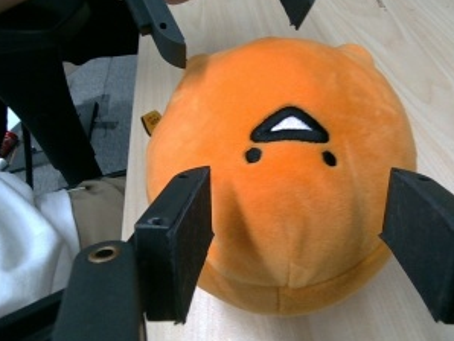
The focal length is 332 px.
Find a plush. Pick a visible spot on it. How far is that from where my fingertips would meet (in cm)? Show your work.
Where the fingertips would meet: at (292, 191), depth: about 11.2 cm
Plush: at (287, 157), depth: about 11.2 cm
Ahead = object depth - fingertip depth = 11.2 - 11.2 = 0.0 cm
Right of the fingertips: about -0.2 cm
Down from the fingertips: about -1.1 cm
Distance = sqrt(ahead^2 + right^2 + down^2) = sqrt(0.0^2 + (-0.2)^2 + (-1.1)^2) = 1.1 cm
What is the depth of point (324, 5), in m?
0.360
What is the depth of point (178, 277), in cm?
6.9
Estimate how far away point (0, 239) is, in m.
0.266
